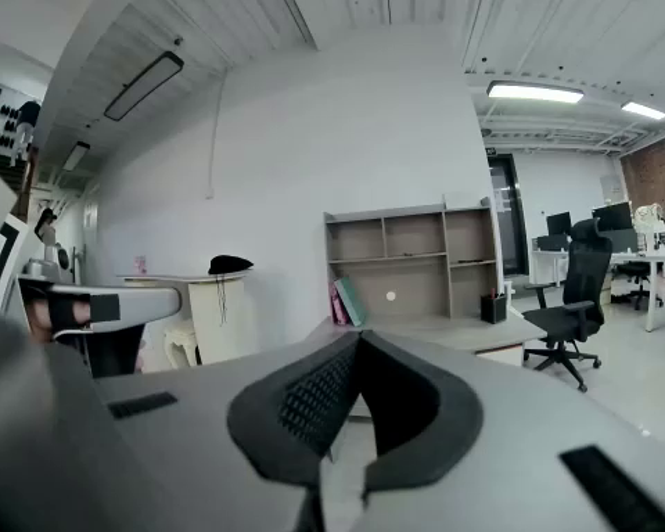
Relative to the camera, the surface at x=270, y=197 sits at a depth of 1.33 metres.
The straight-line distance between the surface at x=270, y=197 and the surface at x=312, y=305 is 0.75 metres.
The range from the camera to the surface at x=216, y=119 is 1.47 metres.
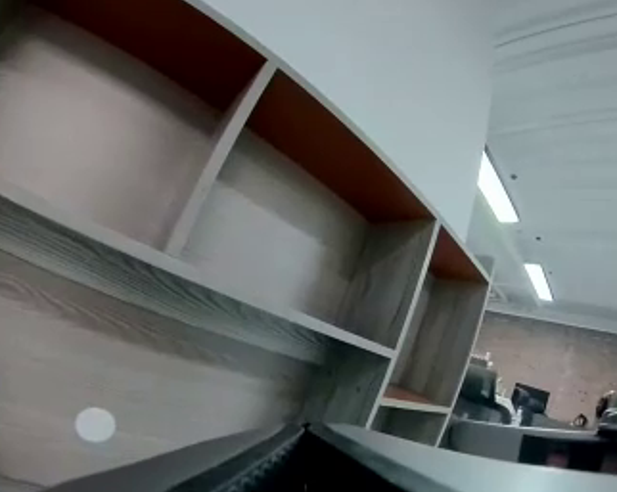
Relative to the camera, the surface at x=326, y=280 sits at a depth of 0.46 metres.
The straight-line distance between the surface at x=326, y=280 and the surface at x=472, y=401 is 1.30 metres.
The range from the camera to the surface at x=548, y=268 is 3.39 metres.
